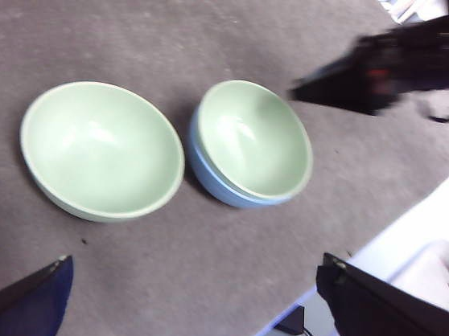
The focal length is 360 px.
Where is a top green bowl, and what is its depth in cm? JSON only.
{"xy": [253, 137], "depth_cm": 46.0}
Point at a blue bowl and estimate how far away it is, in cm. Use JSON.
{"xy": [208, 177], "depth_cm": 37.8}
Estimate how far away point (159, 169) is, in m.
0.360
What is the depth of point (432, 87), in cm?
31.9
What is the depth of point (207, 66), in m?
0.518
